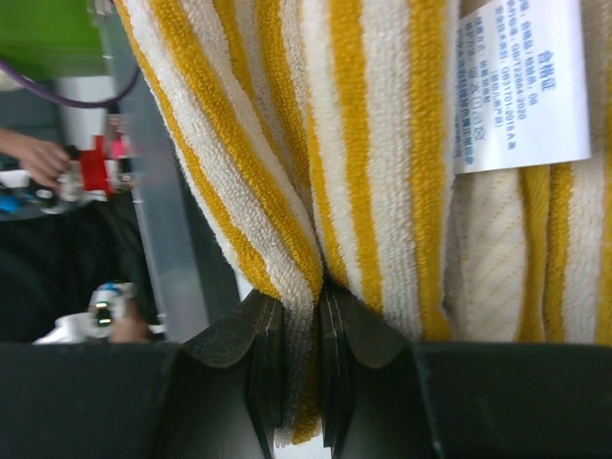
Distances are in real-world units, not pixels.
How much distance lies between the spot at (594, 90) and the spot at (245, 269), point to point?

94 mm.

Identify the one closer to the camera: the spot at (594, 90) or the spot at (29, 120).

The spot at (594, 90).

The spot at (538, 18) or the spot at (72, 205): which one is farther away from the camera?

The spot at (72, 205).

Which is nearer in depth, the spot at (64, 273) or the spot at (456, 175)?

The spot at (456, 175).

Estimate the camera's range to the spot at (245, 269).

108 mm.

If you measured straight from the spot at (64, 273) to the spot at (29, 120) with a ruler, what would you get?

1386 mm.

